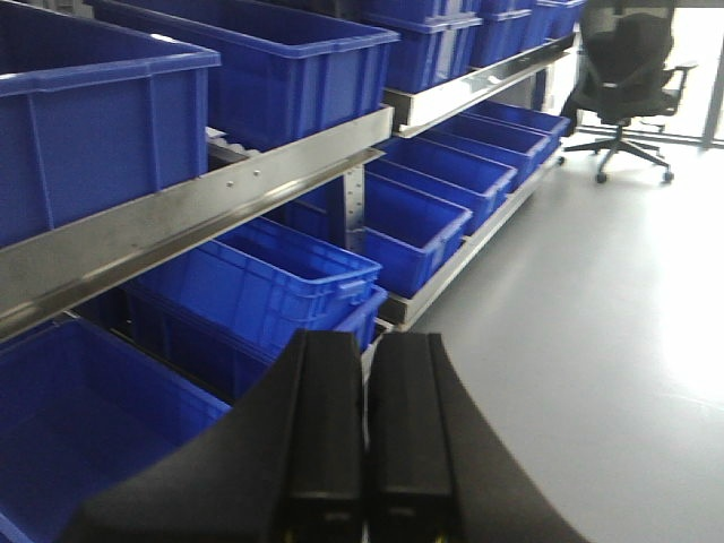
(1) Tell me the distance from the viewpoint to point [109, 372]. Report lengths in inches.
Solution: I'd say 42.7 in.
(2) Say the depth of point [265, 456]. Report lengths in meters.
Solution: Its depth is about 0.076 m.
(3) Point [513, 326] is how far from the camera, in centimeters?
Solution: 177.1 cm or so.
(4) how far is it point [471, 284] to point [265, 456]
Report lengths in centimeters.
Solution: That's roughly 199.5 cm.
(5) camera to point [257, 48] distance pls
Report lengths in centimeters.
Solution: It's about 78.0 cm away.
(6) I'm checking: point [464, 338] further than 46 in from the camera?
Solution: yes
